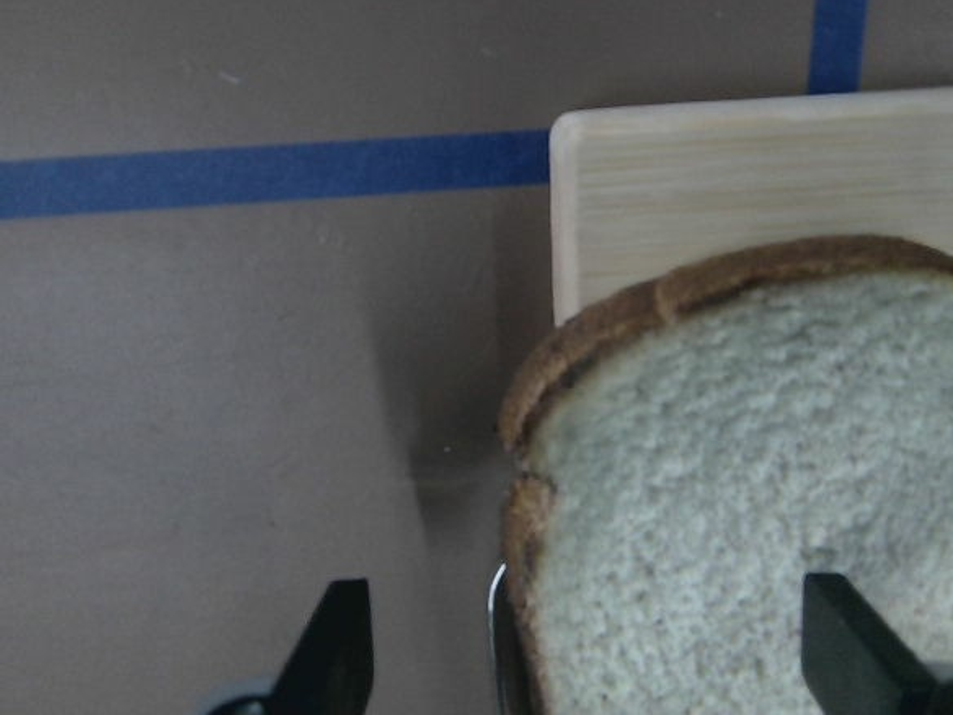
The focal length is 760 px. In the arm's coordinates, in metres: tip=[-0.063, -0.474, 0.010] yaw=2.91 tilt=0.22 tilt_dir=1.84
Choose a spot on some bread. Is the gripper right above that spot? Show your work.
Bread: pixel (771, 413)
Spot straight below the gripper: (581, 596)
Offset right in the picture ≈ 0.031 m
Offset up in the picture ≈ 0.047 m
Picture right, in the arm's axes = (cos(yaw), sin(yaw)) = (cos(2.91), sin(2.91)) = (-0.973, 0.230)
Picture up, in the arm's axes = (-sin(yaw), cos(yaw)) = (-0.230, -0.973)
Move = offset right × picture right + offset up × picture up = 0.031 × (-0.973, 0.230) + 0.047 × (-0.230, -0.973) = (-0.041, -0.039) m
Target = tip + move = (-0.063, -0.474) + (-0.041, -0.039) = (-0.104, -0.513) m
Length of the move = √((-0.041)² + (-0.039)²) = 0.057 m
Lined up (within 0.02 m)? 0.057 ≥ 0.02, so no
